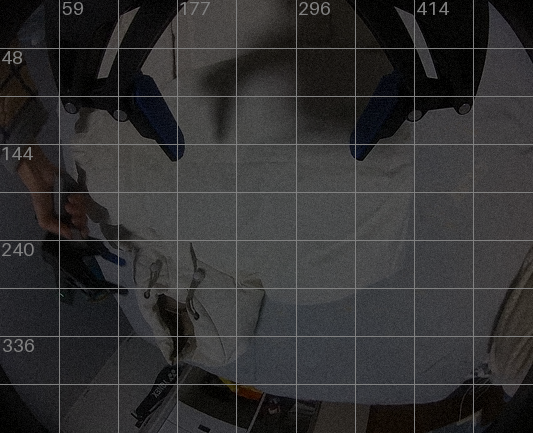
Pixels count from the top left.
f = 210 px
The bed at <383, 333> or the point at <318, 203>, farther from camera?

the bed at <383, 333>

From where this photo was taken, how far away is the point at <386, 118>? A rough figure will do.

7 cm

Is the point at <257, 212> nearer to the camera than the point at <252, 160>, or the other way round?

the point at <252, 160>

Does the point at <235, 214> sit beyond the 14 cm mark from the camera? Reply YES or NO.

YES

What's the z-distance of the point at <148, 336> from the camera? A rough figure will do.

68 cm

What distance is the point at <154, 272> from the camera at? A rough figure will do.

29 cm

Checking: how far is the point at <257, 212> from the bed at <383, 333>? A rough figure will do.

33 cm

